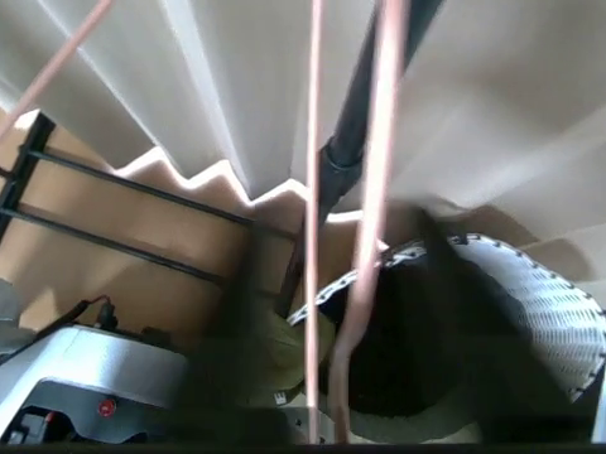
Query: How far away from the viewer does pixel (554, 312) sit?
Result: Roughly 711 mm.
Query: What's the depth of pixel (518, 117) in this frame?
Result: Roughly 457 mm.
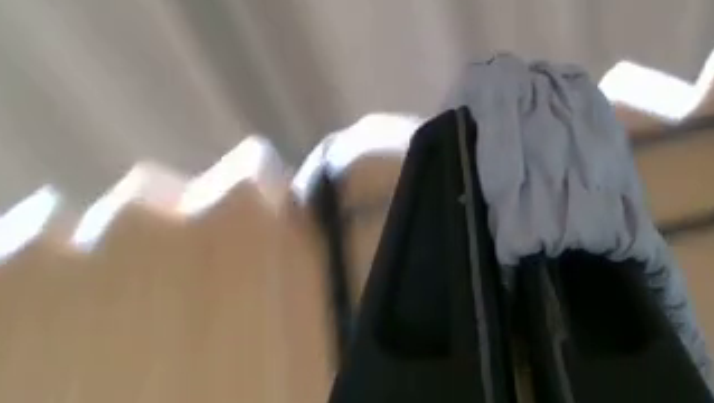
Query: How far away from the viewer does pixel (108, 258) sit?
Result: Roughly 1239 mm.
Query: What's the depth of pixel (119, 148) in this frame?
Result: Roughly 1150 mm.
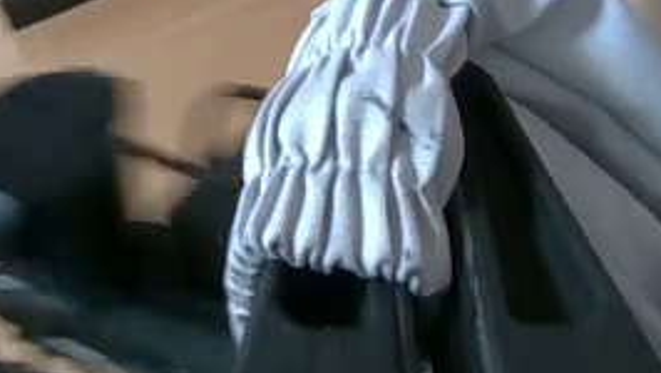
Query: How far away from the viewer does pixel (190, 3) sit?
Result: Roughly 1799 mm.
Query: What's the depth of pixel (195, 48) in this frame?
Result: Roughly 1668 mm.
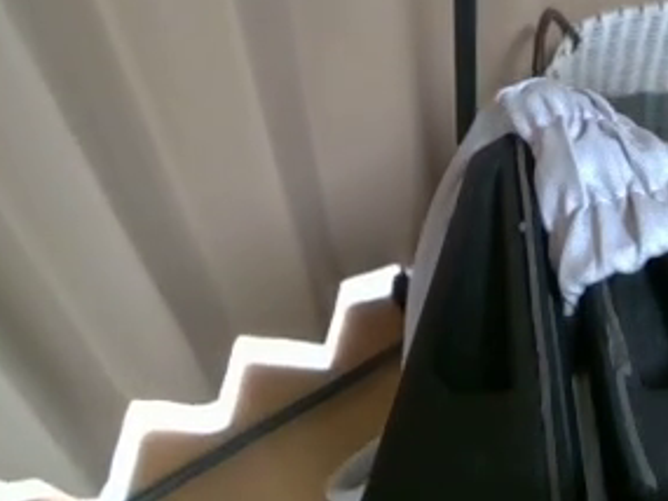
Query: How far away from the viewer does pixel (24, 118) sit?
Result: Roughly 782 mm.
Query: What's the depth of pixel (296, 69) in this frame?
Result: Roughly 905 mm.
